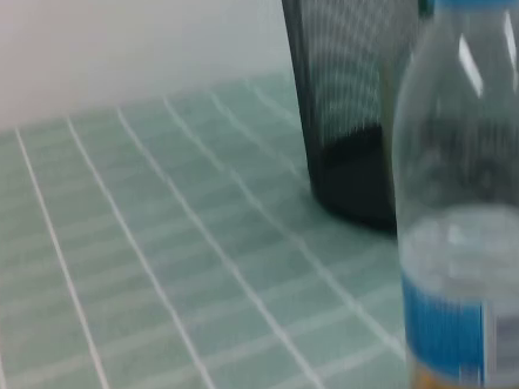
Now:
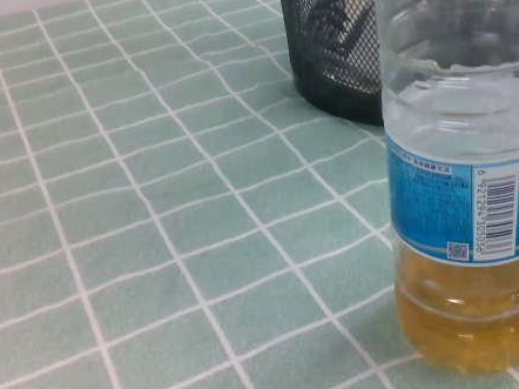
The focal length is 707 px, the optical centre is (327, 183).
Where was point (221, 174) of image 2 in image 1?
[242, 281]
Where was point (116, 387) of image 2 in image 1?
out of view
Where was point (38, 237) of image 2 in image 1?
[67, 342]
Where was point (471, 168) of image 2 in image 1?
[480, 303]
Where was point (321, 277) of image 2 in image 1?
[339, 388]
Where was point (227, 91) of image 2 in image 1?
[248, 199]
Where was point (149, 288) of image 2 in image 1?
out of view
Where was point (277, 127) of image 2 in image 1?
[296, 235]
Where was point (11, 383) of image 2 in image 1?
out of view
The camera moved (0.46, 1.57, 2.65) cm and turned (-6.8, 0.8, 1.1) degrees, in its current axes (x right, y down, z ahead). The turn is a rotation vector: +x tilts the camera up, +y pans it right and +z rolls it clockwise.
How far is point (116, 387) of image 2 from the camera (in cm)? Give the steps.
In image 1: out of view, so can't triangulate
Depth: about 30.7 cm
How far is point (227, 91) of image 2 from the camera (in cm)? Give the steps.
In image 1: (248, 199)
Lens distortion: small
Corrected for the turn = (248, 199) rotated by (6.8, -0.8, -1.1) degrees = (237, 116)
Shift in y = 116 - 91 = 25 px
Pixels from centre = 116 - 183 = -67 px
Depth = (focal length * move down - pixels from centre * move ahead) / shift = (707 * 1.57 - (-67) * 2.65) / 25 = (1109.99 - (-177.55)) / 25 = 1287.54 / 25 = 51.5 cm
